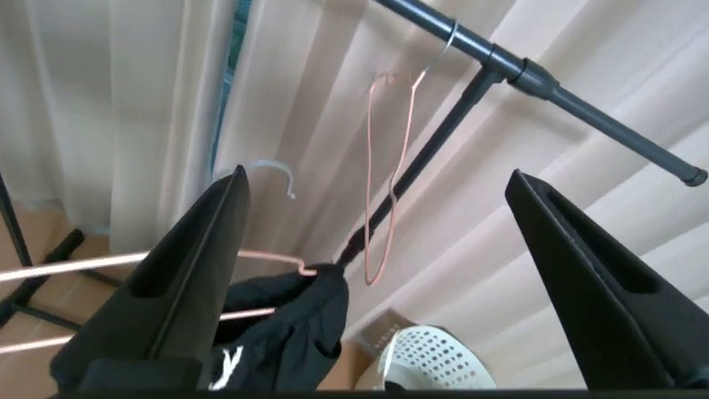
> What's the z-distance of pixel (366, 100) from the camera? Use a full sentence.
From where the picture was taken, pixel (366, 100) is about 68.0 cm away.
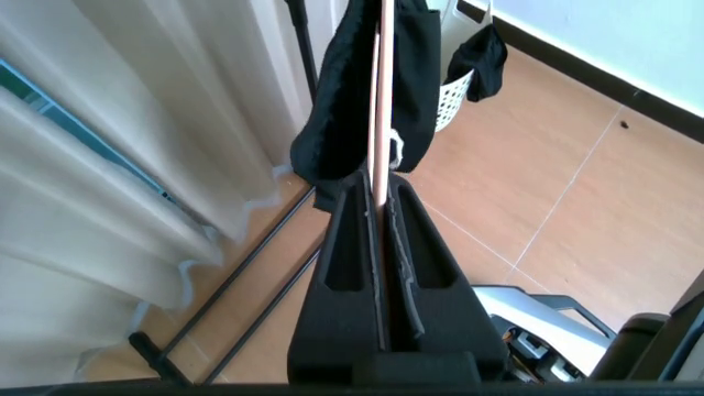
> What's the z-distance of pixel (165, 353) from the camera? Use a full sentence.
From where the picture was taken, pixel (165, 353) is about 114.2 cm away.
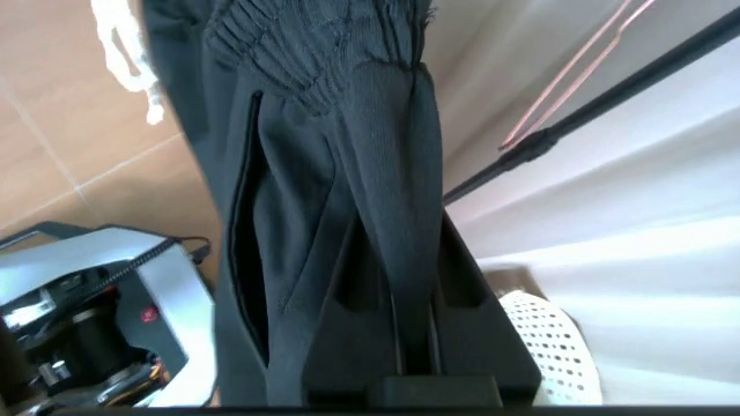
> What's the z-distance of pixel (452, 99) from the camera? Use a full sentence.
From where the picture was taken, pixel (452, 99) is about 91.2 cm away.
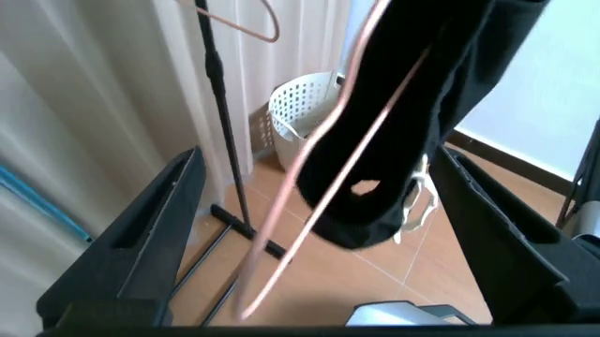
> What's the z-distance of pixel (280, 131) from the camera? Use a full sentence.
From where the picture was taken, pixel (280, 131) is about 130.2 cm away.
